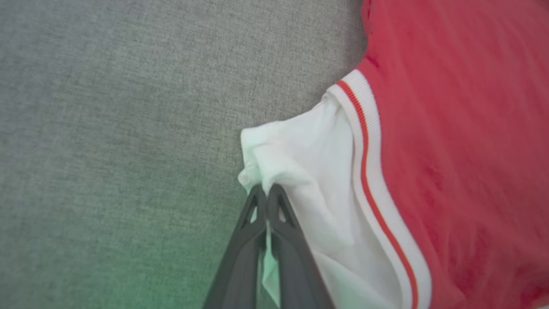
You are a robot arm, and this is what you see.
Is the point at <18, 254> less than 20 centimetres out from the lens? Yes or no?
Yes.
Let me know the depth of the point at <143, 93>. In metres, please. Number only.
0.097
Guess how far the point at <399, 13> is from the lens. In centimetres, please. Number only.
13.9
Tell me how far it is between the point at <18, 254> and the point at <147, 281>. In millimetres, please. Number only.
46
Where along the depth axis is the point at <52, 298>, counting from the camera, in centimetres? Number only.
8.0
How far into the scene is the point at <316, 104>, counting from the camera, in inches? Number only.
4.5
